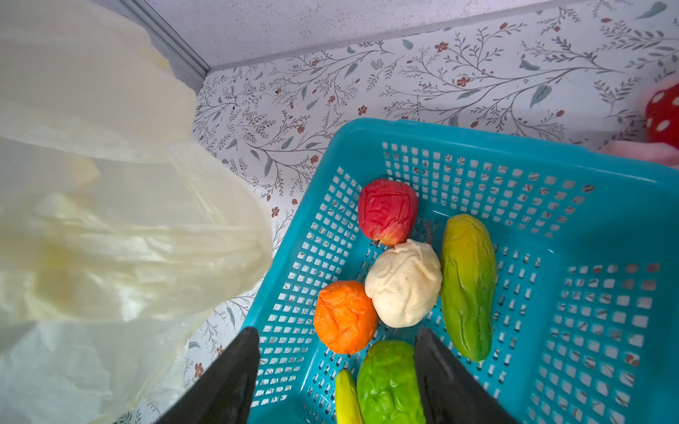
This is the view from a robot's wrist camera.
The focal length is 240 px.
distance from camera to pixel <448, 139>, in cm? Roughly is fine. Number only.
20
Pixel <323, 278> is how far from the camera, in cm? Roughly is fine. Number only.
28
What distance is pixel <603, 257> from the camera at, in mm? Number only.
185
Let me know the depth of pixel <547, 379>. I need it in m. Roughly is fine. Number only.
0.19
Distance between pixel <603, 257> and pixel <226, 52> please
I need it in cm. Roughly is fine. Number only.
79
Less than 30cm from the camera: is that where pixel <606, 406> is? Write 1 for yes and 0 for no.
1
